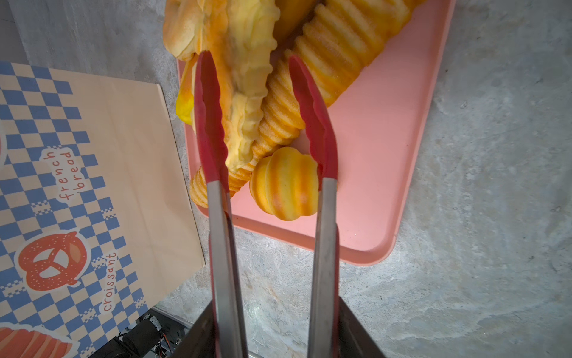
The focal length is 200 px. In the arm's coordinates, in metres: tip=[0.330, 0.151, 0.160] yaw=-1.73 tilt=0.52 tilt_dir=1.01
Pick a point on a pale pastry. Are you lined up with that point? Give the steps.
Pale pastry: pixel (244, 93)
Where the gripper would land: (278, 305)
Error right in the image ~ -0.065 m
Error up in the image ~ 0.100 m
Image right, in the arm's axes = (cos(yaw), sin(yaw)) = (cos(-1.73), sin(-1.73)) = (-0.159, -0.987)
Image up, in the arm's axes = (-sin(yaw), cos(yaw)) = (0.987, -0.159)
Move = error right * image right + error up * image up = -0.065 * (-0.159, -0.987) + 0.100 * (0.987, -0.159) = (0.109, 0.048) m
Goal = tip + move = (0.330, 0.151) + (0.109, 0.048) = (0.439, 0.199) m
Length of the move = sqrt(0.109**2 + 0.048**2) = 0.119 m
Lined up (within 0.02 m)? 0.119 >= 0.02, so no
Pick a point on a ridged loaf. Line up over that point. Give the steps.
Ridged loaf: pixel (325, 62)
Where the gripper would land: (278, 305)
Error right in the image ~ -0.014 m (as if seen from straight overhead; perspective puts the point's pixel right of the landing spot)
Error up in the image ~ 0.123 m
Image right, in the arm's axes = (cos(yaw), sin(yaw)) = (cos(-1.73), sin(-1.73)) = (-0.159, -0.987)
Image up, in the arm's axes = (-sin(yaw), cos(yaw)) = (0.987, -0.159)
Move = error right * image right + error up * image up = -0.014 * (-0.159, -0.987) + 0.123 * (0.987, -0.159) = (0.124, -0.006) m
Goal = tip + move = (0.330, 0.151) + (0.124, -0.006) = (0.454, 0.145) m
Length of the move = sqrt(0.124**2 + (-0.006)**2) = 0.124 m
Lined up already (within 0.02 m)? 0.124 >= 0.02, so no
